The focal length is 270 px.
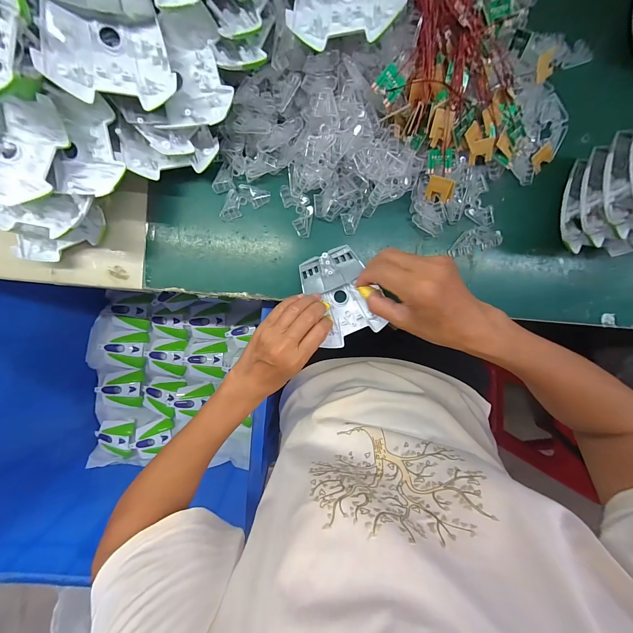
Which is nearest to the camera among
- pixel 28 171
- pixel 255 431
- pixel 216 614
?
pixel 216 614

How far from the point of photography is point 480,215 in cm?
33.7

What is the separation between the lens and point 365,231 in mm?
342

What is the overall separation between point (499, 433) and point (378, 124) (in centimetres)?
103.6

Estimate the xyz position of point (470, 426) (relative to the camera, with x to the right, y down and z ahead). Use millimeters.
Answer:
(221, 157, 394)

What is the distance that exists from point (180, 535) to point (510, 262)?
0.485 metres

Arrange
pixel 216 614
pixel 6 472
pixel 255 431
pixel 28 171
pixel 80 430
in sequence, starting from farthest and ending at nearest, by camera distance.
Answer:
pixel 80 430 → pixel 6 472 → pixel 255 431 → pixel 28 171 → pixel 216 614

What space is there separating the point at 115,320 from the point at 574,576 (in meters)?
0.849

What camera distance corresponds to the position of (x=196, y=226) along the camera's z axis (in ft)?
1.116

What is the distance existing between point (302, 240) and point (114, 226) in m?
0.230

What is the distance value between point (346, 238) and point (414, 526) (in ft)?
0.974

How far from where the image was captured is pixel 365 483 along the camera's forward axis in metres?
0.275

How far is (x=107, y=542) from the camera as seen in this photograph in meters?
0.284

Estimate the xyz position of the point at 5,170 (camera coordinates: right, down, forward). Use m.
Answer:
(-0.298, -0.139, 0.263)

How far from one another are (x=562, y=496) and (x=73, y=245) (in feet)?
3.851

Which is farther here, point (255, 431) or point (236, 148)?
point (255, 431)

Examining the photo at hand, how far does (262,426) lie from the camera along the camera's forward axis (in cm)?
42.2

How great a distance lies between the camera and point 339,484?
0.877ft

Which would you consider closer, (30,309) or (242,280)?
(242,280)

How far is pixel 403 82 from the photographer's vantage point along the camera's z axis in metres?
0.264

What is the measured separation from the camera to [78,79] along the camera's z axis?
0.788 feet

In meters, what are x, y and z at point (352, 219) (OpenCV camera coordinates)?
(0.044, -0.119, 0.337)

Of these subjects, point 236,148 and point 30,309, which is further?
point 30,309
